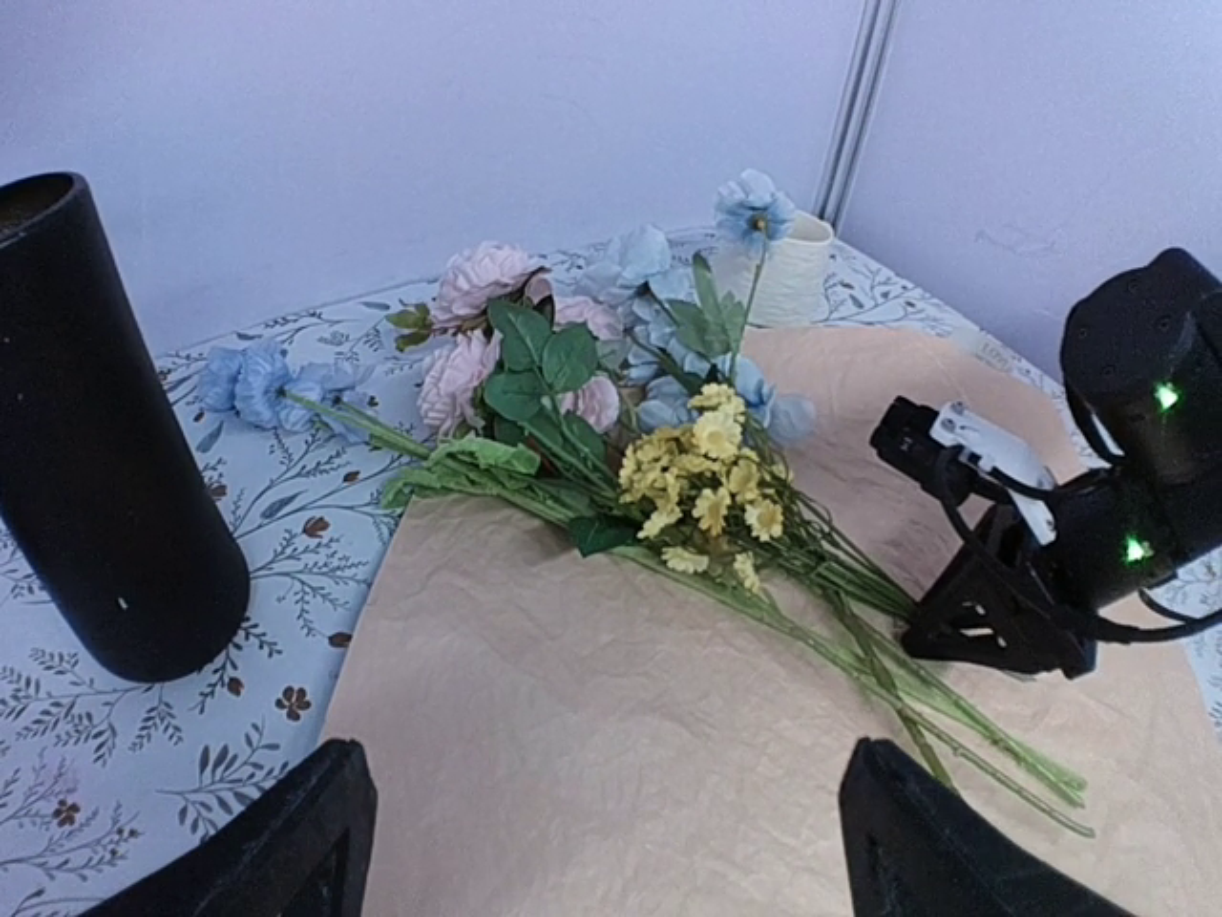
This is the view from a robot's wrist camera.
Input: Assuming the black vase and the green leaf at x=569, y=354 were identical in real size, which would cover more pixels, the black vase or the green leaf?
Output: The black vase.
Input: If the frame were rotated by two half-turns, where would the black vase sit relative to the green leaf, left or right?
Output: Left.
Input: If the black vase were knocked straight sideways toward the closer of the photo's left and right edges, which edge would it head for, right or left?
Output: Left.
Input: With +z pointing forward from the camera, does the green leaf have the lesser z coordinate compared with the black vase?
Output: No.
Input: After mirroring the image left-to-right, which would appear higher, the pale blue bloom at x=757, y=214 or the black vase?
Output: The pale blue bloom.
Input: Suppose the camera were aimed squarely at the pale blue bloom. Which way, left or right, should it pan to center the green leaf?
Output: Left.
